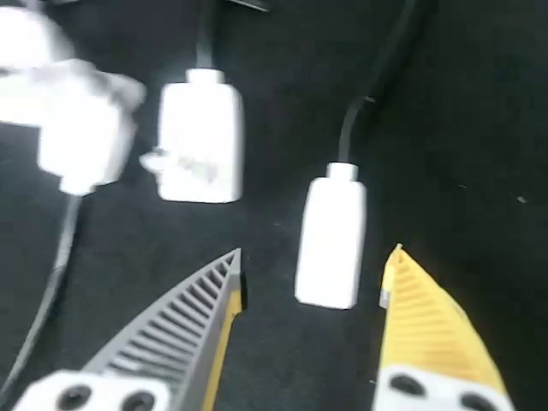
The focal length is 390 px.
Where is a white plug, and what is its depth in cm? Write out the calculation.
Pixel: (336, 216)
Opposite edges: (324, 306), (341, 163)
Size in pixels = sqrt((341 - 324)^2 + (306 - 163)^2) = 144 px
True size: about 5.5 cm
Distance = focal length * true size / size in pixels = 390 * 5.5 / 144 = 14.9 cm
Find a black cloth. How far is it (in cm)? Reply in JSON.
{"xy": [449, 157], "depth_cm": 16.8}
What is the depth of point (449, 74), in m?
0.167
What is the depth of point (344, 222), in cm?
14.4
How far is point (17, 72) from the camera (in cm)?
16.4
